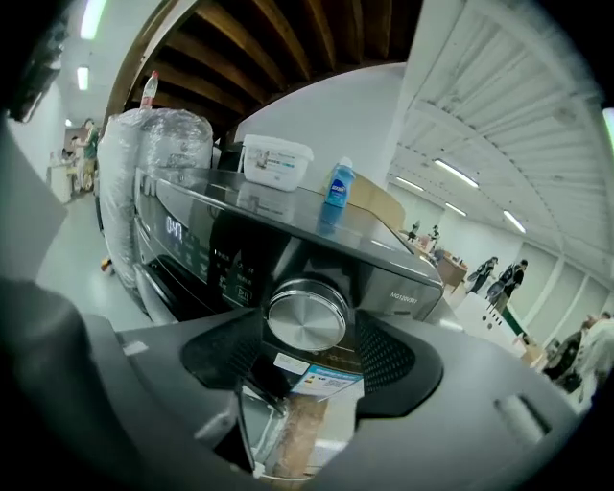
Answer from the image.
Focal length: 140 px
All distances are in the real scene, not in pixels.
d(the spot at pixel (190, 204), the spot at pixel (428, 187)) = 6.42 metres.
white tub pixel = (275, 160)
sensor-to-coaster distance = Not visible.
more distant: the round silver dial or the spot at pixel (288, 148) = The spot at pixel (288, 148).
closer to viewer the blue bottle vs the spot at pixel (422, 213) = The blue bottle.
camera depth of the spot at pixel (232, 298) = 0.13 metres.
